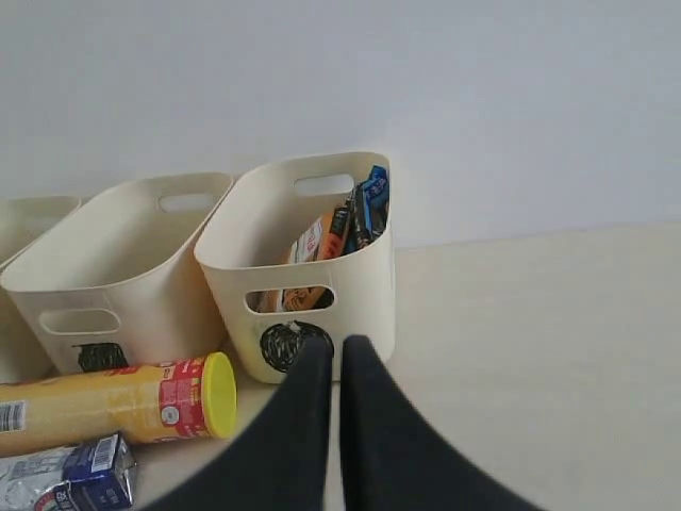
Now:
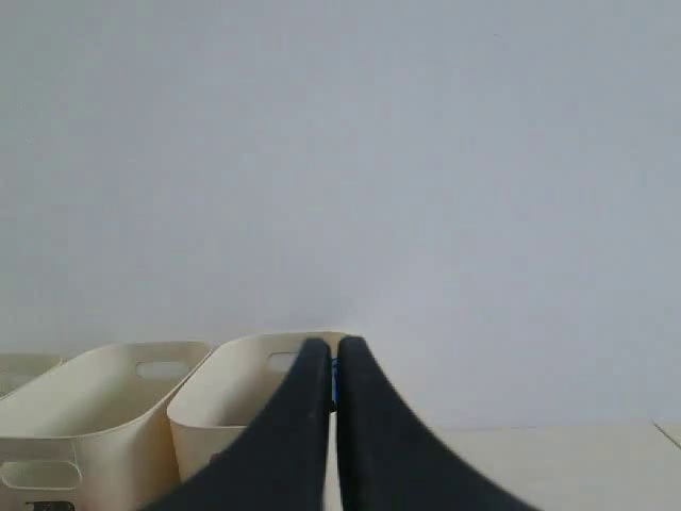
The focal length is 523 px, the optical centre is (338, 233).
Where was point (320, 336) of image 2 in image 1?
[349, 159]
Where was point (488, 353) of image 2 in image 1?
[536, 161]
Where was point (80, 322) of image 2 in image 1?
[90, 160]
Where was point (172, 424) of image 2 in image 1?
[202, 265]
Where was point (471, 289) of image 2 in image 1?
[521, 89]
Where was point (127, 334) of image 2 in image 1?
[142, 170]
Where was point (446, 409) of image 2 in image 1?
[486, 221]
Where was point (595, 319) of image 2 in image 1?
[664, 113]
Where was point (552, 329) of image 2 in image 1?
[613, 128]
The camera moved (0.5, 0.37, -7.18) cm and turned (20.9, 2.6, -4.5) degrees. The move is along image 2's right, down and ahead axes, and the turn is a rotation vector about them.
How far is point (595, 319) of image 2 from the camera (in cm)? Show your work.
In image 1: (664, 113)
Lens distortion: small
Corrected for the turn = (664, 113) rotated by (-20.9, -2.6, 4.5) degrees = (630, 331)
Parallax in x = 630 - 595 = 35 px
Pixels from centre = 630 - 338 = 292 px
Depth = (focal length * move right - pixels from centre * move ahead) / parallax = (523 * 0.5 - 292 * (-7.18)) / 35 = (261.5 - (-2096.56)) / 35 = 2358.06 / 35 = 67.4 cm
